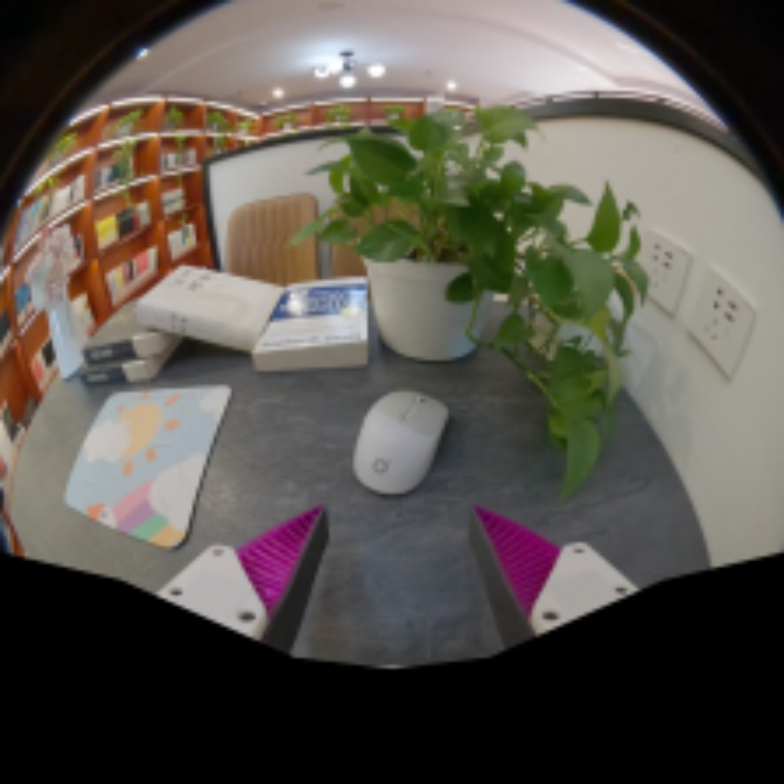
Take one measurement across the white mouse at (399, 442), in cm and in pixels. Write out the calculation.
Real size ≈ 6.1 cm
Edges: (361, 428), (433, 455)
Apparent size = √((433 − 361)² + (455 − 428)²) = 77 px
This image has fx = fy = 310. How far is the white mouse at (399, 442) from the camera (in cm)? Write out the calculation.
Distance from the camera = focal length × real size / apparent size = 310 × 6.1 / 77 = 24.6 cm
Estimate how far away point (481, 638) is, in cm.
14.3
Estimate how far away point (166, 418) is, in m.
0.288
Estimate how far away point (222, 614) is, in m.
0.057
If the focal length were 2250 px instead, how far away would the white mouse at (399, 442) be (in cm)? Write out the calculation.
Distance from the camera = focal length × real size / apparent size = 2250 × 6.1 / 77 = 178.2 cm
